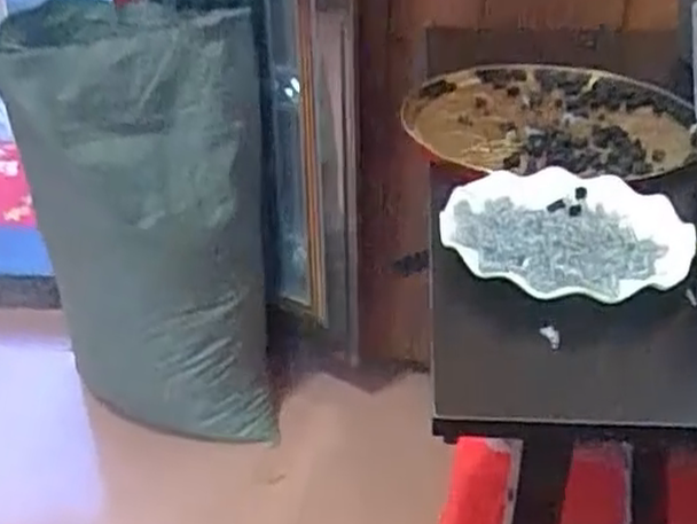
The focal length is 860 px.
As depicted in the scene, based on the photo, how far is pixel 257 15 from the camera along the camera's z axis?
138.0cm

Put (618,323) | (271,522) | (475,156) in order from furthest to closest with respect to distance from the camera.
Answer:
(271,522)
(475,156)
(618,323)

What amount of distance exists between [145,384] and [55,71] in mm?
597

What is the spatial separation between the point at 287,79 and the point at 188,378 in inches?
22.24

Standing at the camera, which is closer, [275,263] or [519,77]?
[519,77]

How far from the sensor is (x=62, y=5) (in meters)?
1.495

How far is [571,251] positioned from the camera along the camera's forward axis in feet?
2.007

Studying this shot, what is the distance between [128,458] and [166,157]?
1.968ft

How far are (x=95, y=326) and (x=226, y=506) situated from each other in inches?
15.80

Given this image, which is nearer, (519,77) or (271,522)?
(519,77)

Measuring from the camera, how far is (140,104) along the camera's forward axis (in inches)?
55.74

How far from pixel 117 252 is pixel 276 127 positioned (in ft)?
1.156

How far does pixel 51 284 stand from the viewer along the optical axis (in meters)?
1.832

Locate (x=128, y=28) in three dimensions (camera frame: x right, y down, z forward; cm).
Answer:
(-36.7, -39.1, 144.2)

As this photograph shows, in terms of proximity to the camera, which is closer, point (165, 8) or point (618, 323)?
point (618, 323)

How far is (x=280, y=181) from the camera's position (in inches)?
58.93

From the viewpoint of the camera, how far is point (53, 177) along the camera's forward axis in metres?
1.308

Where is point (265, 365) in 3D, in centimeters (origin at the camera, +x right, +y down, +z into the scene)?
(-16.0, 19.9, 165.5)

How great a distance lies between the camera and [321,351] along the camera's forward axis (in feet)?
5.575

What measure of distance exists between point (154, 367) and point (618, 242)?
1.066m

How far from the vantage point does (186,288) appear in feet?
5.006

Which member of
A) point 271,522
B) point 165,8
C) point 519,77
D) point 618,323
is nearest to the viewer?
point 618,323

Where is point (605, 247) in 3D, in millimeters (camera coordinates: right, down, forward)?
(191, -11, 630)
